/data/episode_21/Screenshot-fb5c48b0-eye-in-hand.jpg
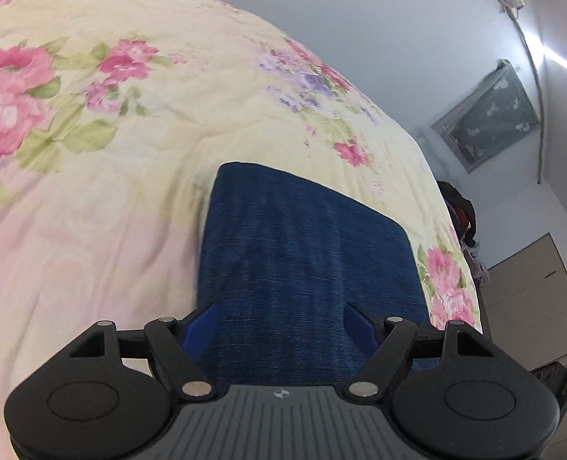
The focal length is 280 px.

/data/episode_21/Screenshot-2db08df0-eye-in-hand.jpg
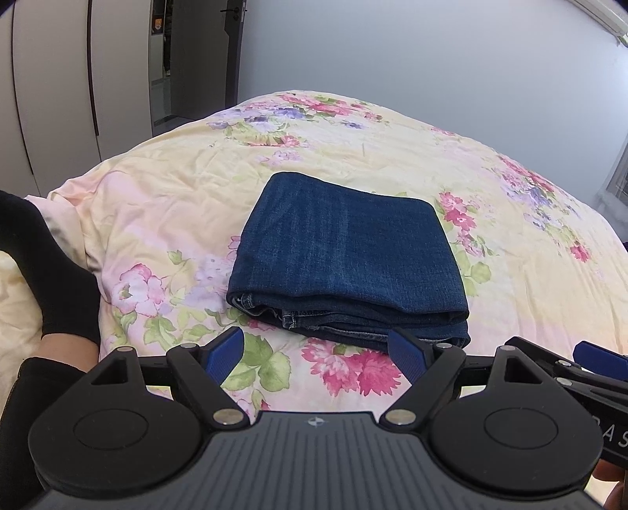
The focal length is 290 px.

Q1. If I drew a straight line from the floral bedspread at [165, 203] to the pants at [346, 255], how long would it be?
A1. 26.3 cm

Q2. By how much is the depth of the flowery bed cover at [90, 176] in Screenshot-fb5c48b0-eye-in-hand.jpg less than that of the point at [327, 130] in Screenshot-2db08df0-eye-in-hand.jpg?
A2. 46.4 cm

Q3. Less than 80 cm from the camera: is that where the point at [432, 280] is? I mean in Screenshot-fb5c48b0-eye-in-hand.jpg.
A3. Yes

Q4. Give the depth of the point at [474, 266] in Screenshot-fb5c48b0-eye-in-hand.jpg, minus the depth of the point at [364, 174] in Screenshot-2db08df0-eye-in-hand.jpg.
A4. 174.5 cm

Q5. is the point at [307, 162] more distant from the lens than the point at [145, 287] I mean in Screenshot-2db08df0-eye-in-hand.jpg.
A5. Yes

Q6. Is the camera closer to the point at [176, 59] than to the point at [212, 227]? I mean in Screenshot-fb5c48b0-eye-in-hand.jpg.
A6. No

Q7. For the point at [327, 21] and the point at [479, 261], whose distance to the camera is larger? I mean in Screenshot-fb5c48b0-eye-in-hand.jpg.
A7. The point at [479, 261]

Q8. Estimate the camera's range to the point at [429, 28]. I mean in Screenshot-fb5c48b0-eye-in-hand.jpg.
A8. 149.4 cm

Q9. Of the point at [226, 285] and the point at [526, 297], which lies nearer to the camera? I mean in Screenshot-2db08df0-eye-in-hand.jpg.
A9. The point at [226, 285]

